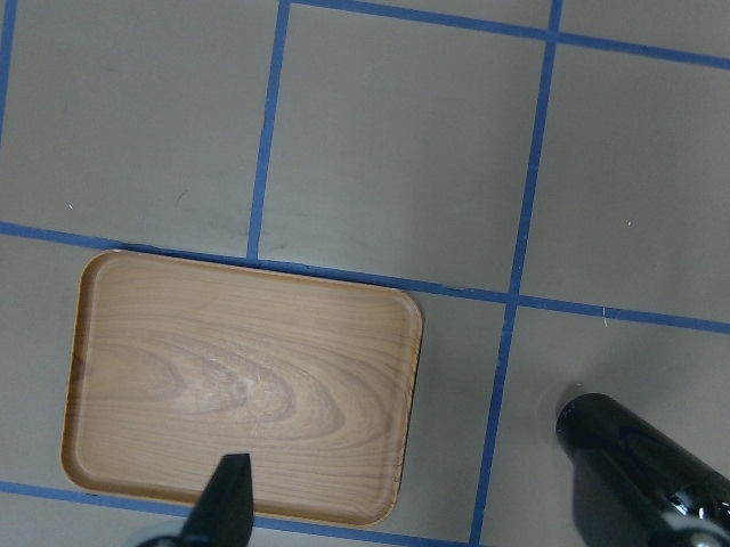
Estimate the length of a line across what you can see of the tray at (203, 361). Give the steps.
True span: about 31.2 cm
Opposite edges: (71, 365), (408, 412)
Span in the image = sqrt((408 - 71)^2 + (412 - 365)^2) = 340 px
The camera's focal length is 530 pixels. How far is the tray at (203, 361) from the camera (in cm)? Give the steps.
Distance from the camera = focal length * true span / span in the image = 530 * 31.2 / 340 = 48.6 cm
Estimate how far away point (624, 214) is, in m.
0.486
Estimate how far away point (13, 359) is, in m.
0.483
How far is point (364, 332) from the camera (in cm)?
48.5
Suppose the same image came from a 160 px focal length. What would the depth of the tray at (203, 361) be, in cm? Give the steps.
Distance from the camera = focal length * true span / span in the image = 160 * 31.2 / 340 = 14.7 cm
